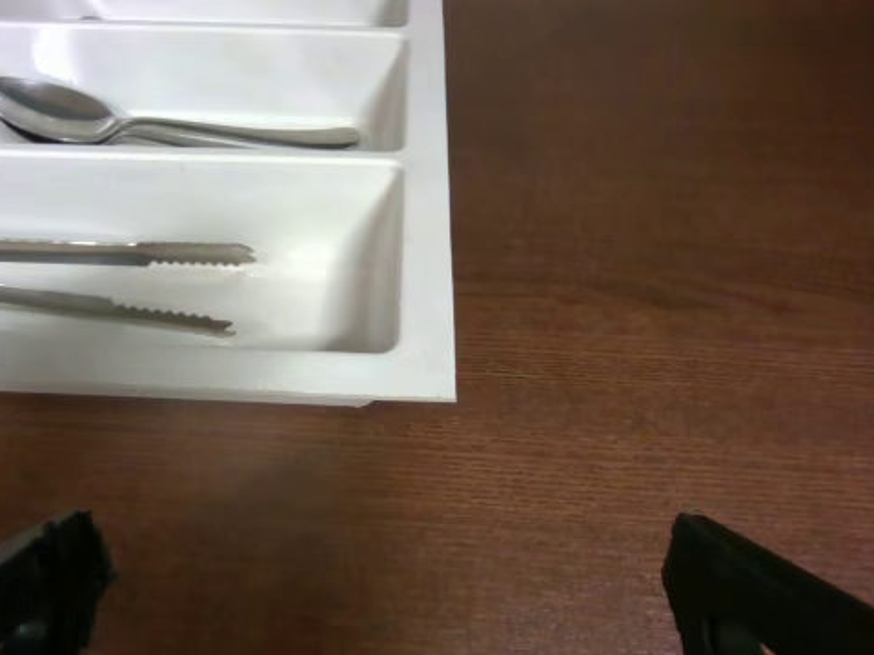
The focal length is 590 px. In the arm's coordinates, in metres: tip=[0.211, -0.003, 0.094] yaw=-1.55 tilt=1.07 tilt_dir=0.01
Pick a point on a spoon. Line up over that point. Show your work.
Spoon: at (148, 128)
Spot straight below the gripper: (374, 648)
Offset right in the image ≈ -0.122 m
Offset up in the image ≈ 0.242 m
Image right, in the arm's axes = (cos(yaw), sin(yaw)) = (cos(-1.55), sin(-1.55)) = (0.021, -1.000)
Image up, in the arm's axes = (-sin(yaw), cos(yaw)) = (1.000, 0.021)
Move = offset right × image right + offset up × image up = -0.122 × (0.021, -1.000) + 0.242 × (1.000, 0.021) = (0.239, 0.127) m
Target = tip + move = (0.211, -0.003) + (0.239, 0.127) = (0.450, 0.124) m
Distance to move = √(0.239² + 0.127²) = 0.271 m
Lined up already (within 0.02 m)? 0.271 ≥ 0.02, so no
